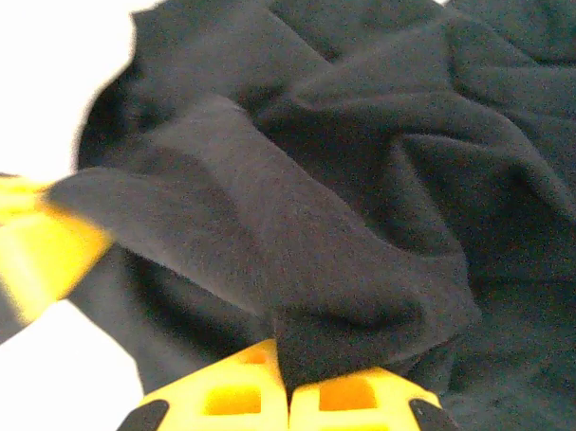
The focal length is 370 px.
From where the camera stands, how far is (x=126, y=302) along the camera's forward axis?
0.694 feet

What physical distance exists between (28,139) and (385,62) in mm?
299

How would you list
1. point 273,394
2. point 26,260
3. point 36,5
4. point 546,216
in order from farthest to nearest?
point 36,5 > point 546,216 > point 26,260 > point 273,394

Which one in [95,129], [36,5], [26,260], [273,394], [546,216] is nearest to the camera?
[273,394]

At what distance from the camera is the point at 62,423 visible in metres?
0.256

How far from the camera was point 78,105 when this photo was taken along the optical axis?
1.009 ft

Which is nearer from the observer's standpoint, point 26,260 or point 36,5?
point 26,260

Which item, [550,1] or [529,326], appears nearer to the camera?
[529,326]

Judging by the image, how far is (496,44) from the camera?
20.3cm

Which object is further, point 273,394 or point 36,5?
point 36,5

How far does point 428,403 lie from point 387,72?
0.573 feet

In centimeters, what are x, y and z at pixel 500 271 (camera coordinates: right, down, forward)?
(10.8, 2.8, 18.9)

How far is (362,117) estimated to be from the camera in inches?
7.58

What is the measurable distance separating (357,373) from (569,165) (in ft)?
0.526

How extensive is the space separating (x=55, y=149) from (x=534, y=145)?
336 millimetres

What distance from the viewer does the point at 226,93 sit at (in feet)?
0.707

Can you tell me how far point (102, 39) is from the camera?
0.314 m

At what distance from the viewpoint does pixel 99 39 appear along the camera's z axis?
31.5cm

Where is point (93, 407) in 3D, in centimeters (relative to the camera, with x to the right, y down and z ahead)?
(-13.4, 13.3, 25.2)

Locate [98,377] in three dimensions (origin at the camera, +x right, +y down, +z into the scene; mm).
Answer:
(-132, 113, 255)

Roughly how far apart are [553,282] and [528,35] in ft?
0.452

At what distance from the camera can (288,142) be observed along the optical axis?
0.206 m

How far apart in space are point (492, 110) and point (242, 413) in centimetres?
16.9
